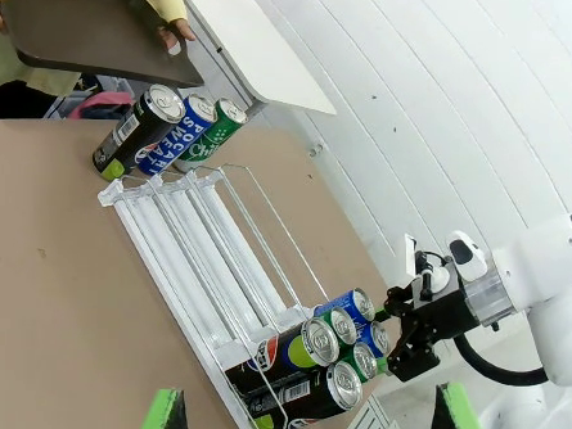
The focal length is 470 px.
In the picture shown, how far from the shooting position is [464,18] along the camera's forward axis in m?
1.765

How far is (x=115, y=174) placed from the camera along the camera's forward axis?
1.878ft

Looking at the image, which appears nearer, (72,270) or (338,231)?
(72,270)

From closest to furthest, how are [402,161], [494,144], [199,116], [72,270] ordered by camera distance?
[72,270] < [199,116] < [494,144] < [402,161]

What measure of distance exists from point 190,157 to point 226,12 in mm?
930

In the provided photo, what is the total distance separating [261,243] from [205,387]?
0.306 meters

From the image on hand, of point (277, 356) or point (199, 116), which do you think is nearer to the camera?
point (277, 356)

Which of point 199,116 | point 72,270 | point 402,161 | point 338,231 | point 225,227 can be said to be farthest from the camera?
point 402,161

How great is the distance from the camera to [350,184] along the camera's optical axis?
2.112 meters

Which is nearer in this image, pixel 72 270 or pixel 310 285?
pixel 72 270

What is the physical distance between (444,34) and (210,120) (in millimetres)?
1578

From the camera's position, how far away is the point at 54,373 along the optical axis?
15.24 inches

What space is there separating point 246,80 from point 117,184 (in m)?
0.751

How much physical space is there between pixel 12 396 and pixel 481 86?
6.256ft

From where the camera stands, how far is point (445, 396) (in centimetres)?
12.5

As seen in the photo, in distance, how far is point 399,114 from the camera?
195.3 centimetres

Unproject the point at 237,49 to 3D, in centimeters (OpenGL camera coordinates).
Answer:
(-13.3, 48.0, -129.0)

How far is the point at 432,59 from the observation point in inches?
72.97

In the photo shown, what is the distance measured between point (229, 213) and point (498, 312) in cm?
44.3

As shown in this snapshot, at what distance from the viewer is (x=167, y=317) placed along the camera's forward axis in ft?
1.768

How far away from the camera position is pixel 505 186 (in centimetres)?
176.9

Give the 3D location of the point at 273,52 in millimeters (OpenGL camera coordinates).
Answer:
(-37, 565, -1557)

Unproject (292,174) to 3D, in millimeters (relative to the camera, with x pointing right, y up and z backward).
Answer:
(15, 90, -1037)
